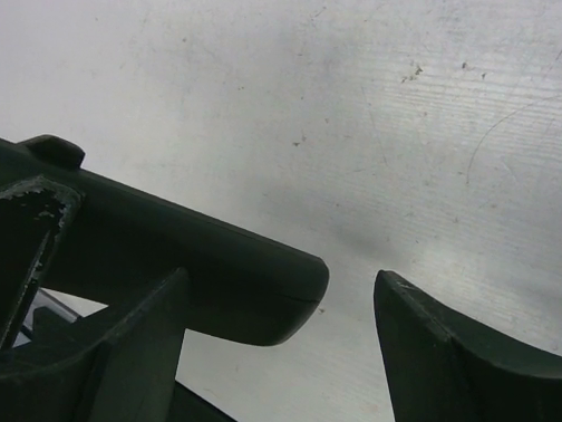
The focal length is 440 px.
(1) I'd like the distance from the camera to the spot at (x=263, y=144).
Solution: 29.7cm.
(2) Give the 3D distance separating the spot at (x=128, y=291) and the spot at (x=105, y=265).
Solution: 1.3cm.
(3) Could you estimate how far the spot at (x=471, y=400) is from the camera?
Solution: 7.1cm.
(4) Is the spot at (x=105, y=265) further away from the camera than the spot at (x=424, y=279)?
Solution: No.
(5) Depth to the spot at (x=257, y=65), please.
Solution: 29.5cm.
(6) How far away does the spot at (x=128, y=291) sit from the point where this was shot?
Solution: 15.7cm.
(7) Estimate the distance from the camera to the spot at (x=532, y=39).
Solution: 20.5cm.
